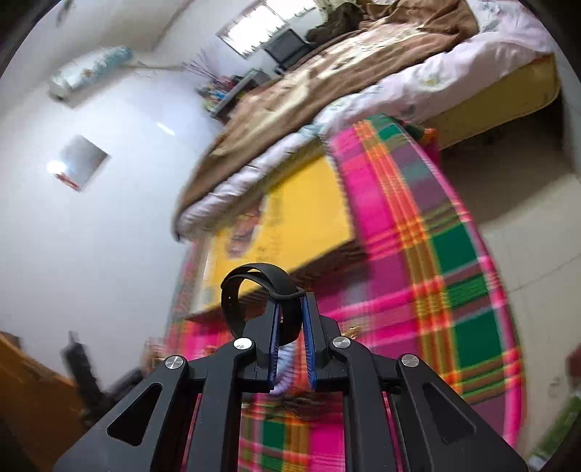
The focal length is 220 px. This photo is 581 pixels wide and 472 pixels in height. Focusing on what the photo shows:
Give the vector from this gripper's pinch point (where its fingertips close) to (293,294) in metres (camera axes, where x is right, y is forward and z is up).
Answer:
(0.002, -0.015, 0.010)

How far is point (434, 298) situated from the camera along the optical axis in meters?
0.14

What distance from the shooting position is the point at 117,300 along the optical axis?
106.5 centimetres

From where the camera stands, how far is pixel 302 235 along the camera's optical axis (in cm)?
28.3

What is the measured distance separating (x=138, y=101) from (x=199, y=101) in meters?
0.86

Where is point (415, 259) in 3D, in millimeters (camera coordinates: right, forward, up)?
(109, 170, -14)

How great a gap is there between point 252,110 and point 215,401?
1.33 metres

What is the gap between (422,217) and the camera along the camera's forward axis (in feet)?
0.60

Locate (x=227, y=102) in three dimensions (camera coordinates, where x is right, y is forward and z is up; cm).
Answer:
(-74.9, 224.9, 170.6)

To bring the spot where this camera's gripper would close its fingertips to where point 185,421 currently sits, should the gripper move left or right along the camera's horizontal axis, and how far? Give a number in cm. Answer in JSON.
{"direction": "left", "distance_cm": 3.4}

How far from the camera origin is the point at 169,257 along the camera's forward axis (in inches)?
57.90

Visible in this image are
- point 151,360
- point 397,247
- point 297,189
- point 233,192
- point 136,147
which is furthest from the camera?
point 136,147

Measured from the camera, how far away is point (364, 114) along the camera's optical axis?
46.9cm

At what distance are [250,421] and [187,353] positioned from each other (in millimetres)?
208

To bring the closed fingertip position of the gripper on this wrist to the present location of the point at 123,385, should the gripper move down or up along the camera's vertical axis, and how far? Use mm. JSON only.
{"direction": "down", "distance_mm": 131}

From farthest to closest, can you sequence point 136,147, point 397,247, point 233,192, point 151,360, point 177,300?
point 136,147 → point 233,192 → point 177,300 → point 151,360 → point 397,247

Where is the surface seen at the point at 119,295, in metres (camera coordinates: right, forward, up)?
(-1.072, 1.089, -0.328)

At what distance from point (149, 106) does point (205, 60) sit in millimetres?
1056

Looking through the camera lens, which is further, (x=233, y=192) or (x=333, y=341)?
(x=233, y=192)

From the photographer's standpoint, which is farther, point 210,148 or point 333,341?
point 210,148

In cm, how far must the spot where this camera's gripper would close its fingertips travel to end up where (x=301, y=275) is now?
9.6

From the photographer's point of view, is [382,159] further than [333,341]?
Yes

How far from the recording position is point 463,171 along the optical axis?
25.04 inches

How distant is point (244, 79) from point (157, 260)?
2.08 m

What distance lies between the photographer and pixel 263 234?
1.129 feet

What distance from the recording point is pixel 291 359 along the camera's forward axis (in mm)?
197

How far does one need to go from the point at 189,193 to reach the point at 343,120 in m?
0.73
